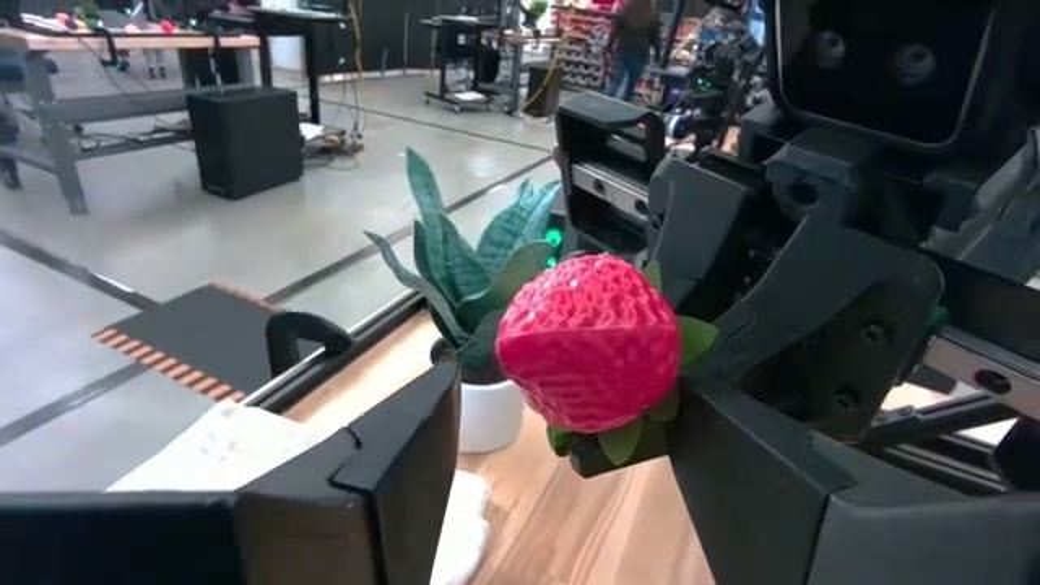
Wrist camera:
The red berry located at <590, 340>: how wide?
Around 1.2 inches.
Give the depth of the red berry located at <590, 340> relative to the camera.
Around 3.4 inches.
